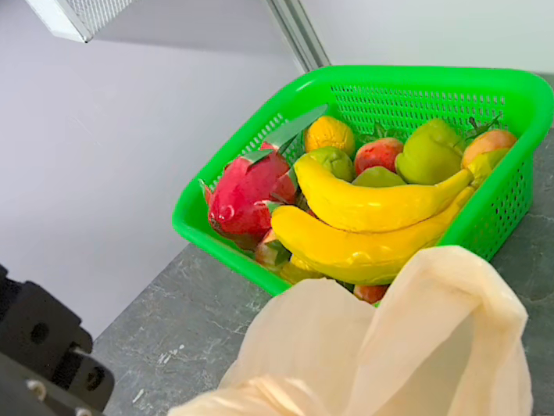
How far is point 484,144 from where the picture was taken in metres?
0.439

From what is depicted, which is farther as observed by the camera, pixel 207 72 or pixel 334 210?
pixel 207 72

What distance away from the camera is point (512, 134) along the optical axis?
1.448ft

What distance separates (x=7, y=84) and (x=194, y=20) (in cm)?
24.9

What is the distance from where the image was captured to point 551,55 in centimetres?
50.9

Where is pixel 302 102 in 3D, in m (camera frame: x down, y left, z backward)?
(-0.120, -0.036, -0.674)

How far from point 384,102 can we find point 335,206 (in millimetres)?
197

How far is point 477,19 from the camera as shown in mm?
553

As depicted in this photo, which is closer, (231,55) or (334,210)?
(334,210)

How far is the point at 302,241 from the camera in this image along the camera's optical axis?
1.480 ft

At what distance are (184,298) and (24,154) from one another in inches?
9.96

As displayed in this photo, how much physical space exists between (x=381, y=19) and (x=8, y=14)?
1.429ft

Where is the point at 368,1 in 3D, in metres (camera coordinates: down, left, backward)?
(-0.234, -0.116, -0.672)

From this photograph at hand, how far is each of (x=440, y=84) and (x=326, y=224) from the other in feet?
0.574

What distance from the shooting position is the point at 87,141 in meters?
0.706

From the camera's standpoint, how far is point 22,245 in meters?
0.684

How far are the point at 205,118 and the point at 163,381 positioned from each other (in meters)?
0.363

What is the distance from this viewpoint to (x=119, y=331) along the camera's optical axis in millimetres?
702

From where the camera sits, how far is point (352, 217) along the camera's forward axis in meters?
0.418

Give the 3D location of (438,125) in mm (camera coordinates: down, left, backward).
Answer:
(-70, -154, -499)
